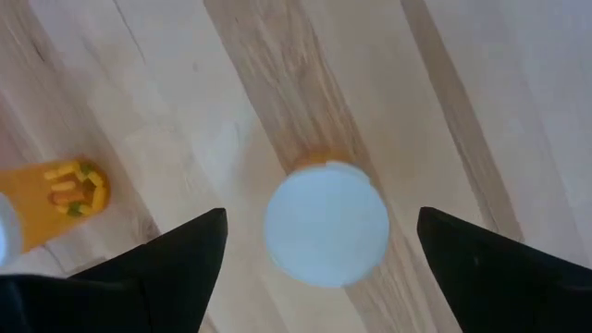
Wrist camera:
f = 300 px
Need depth of the spot at pixel <425, 122> from the camera. Use centimeters. Use a full sentence.
=> The depth at the spot at pixel <425, 122> is 15.8 centimetres.
Depth reading at the pill bottle @ <326, 222>, in centimeters? Use a full sentence.
=> In this image, the depth of the pill bottle @ <326, 222> is roughly 10.5 centimetres.
Which one's further back, the spot at pixel <268, 225> or the spot at pixel <574, 126>? Use a full sentence.
=> In terms of distance to the camera, between the spot at pixel <268, 225> and the spot at pixel <574, 126> the larger belongs to the spot at pixel <574, 126>.
For the spot at pixel <421, 251> and the spot at pixel <486, 63>, which is farther from the camera? Use a full sentence.
=> Depth comparison of the spot at pixel <421, 251> and the spot at pixel <486, 63>: the farther is the spot at pixel <421, 251>.
Depth of the spot at pixel <67, 54> from the viewer, in centimeters? Use a full sentence.
=> From the lens, the spot at pixel <67, 54> is about 16.6 centimetres away.
From where this photo was taken, how far away is the spot at pixel <154, 273>, in centimeters? Use a full sentence.
=> The distance between the lens and the spot at pixel <154, 273> is 6.3 centimetres.
